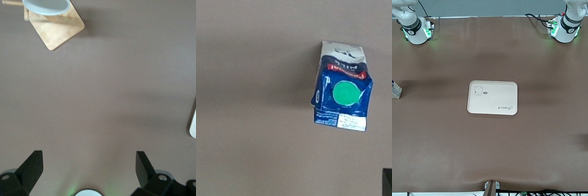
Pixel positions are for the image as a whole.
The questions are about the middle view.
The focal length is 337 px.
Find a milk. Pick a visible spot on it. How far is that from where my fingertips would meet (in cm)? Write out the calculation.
Where the fingertips would meet: at (283, 174), depth ≈ 16.4 cm
Milk: at (343, 89), depth ≈ 43.7 cm
Ahead = object depth − fingertip depth = 43.7 − 16.4 = 27.3 cm
Right of the fingertips ≈ 6.1 cm
Down from the fingertips ≈ -1.1 cm
Total distance = √(ahead² + right² + down²) = √(27.3² + 6.1² + (-1.1)²) = 28.0 cm
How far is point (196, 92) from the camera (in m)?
0.656
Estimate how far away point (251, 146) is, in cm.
67.5
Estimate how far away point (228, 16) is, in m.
0.624
